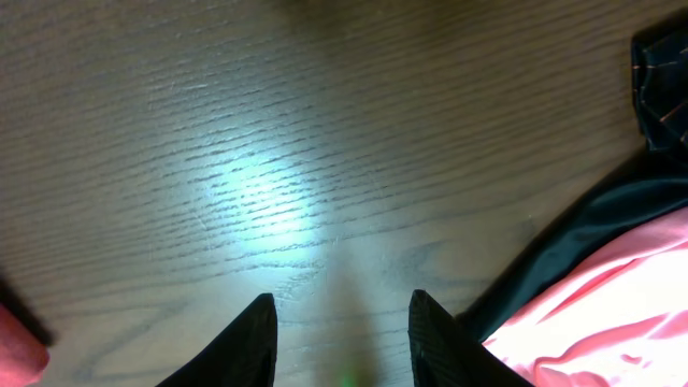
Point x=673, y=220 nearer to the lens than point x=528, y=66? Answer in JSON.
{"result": false}

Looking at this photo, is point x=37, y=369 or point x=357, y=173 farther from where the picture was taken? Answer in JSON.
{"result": "point x=37, y=369"}

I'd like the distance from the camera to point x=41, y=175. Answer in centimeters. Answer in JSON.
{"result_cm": 16.6}

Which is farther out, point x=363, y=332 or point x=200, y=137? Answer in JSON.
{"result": "point x=363, y=332"}

